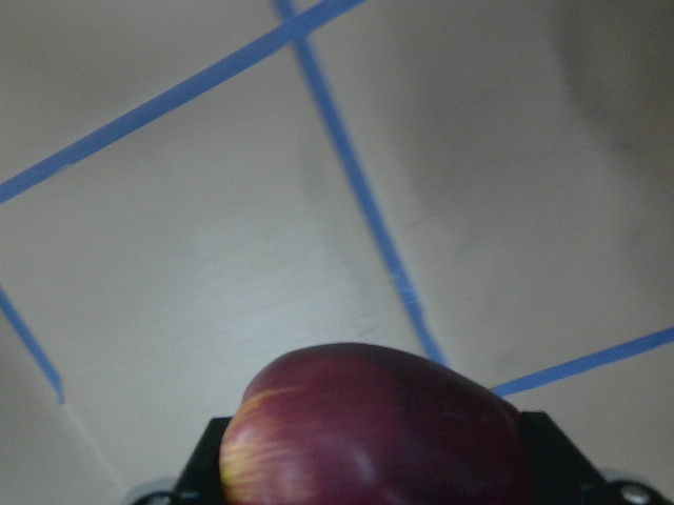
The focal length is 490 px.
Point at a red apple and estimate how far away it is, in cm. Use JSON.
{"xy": [342, 423], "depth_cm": 11.9}
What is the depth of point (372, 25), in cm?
24.8
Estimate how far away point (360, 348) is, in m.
0.14
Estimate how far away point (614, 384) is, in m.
0.30
